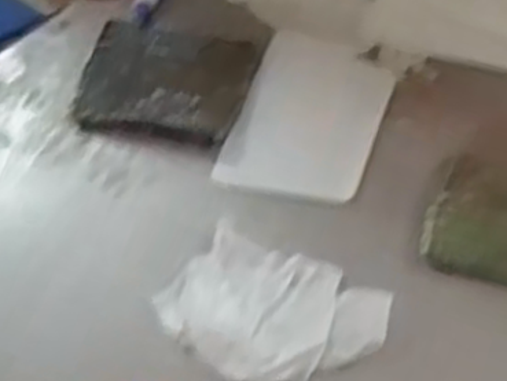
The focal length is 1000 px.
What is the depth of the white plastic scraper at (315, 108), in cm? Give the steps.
Edges: (334, 43), (280, 195)
True size ~ 11.1 cm
Size in pixels = sqrt((334 - 280)**2 + (195 - 43)**2) = 161 px
Depth = focal length * true size / size in pixels = 1000 * 11.1 / 161 = 68.9 cm
